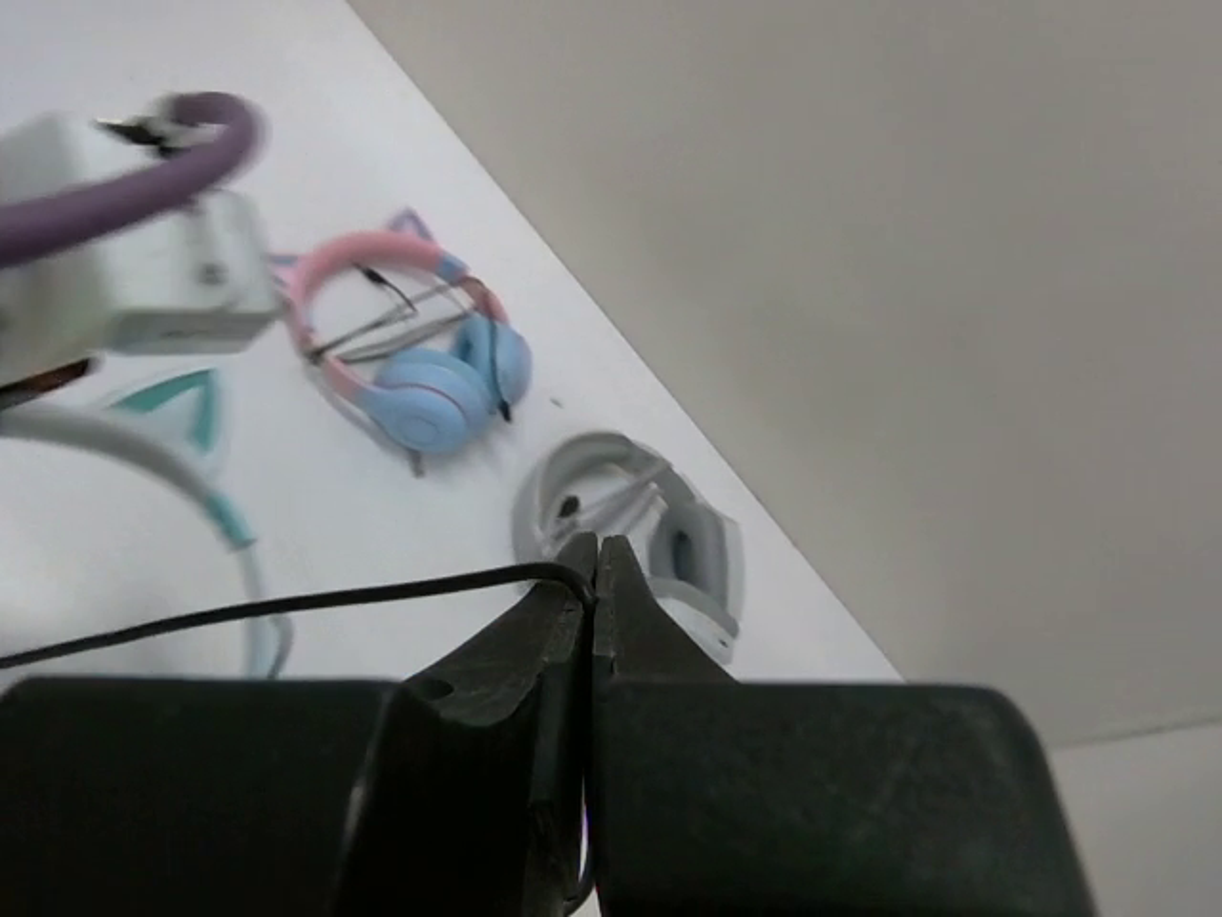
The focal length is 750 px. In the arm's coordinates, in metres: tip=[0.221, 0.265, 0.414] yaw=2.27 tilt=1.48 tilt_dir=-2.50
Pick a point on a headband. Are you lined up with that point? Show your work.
Headband: at (41, 228)
Where the gripper would land, going straight down: (230, 810)
Offset right in the image ≈ -0.109 m
Offset up in the image ≈ 0.041 m
Image right, in the arm's axes = (cos(yaw), sin(yaw)) = (cos(2.27), sin(2.27)) = (-0.644, 0.765)
Image up, in the arm's axes = (-sin(yaw), cos(yaw)) = (-0.765, -0.644)
Move = offset right · image right + offset up · image up = -0.109 · (-0.644, 0.765) + 0.041 · (-0.765, -0.644) = (0.039, -0.110) m
Goal = tip + move = (0.221, 0.265) + (0.039, -0.110) = (0.260, 0.155) m
Length of the move = √(0.039² + (-0.110)²) = 0.117 m
Lined up (within 0.02 m)? 0.117 ≥ 0.02, so no
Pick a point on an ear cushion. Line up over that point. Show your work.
Ear cushion: at (430, 402)
Where the gripper would land, going straight down: (230, 810)
Offset right in the image ≈ 0.050 m
Offset up in the image ≈ 0.271 m
Image right, in the arm's axes = (cos(yaw), sin(yaw)) = (cos(2.27), sin(2.27)) = (-0.644, 0.765)
Image up, in the arm's axes = (-sin(yaw), cos(yaw)) = (-0.765, -0.644)
Move = offset right · image right + offset up · image up = 0.050 · (-0.644, 0.765) + 0.271 · (-0.765, -0.644) = (-0.240, -0.136) m
Goal = tip + move = (0.221, 0.265) + (-0.240, -0.136) = (-0.019, 0.129) m
Length of the move = √((-0.240)² + (-0.136)²) = 0.276 m
Lined up before moving (within 0.02 m)? 0.276 ≥ 0.02, so no
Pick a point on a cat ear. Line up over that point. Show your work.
Cat ear: at (176, 405)
Where the gripper would land, going straight down: (230, 810)
Offset right in the image ≈ -0.090 m
Offset up in the image ≈ 0.121 m
Image right, in the arm's axes = (cos(yaw), sin(yaw)) = (cos(2.27), sin(2.27)) = (-0.644, 0.765)
Image up, in the arm's axes = (-sin(yaw), cos(yaw)) = (-0.765, -0.644)
Move = offset right · image right + offset up · image up = -0.090 · (-0.644, 0.765) + 0.121 · (-0.765, -0.644) = (-0.035, -0.147) m
Goal = tip + move = (0.221, 0.265) + (-0.035, -0.147) = (0.186, 0.118) m
Length of the move = √((-0.035)² + (-0.147)²) = 0.151 m
Lined up before moving (within 0.02 m)? 0.151 ≥ 0.02, so no
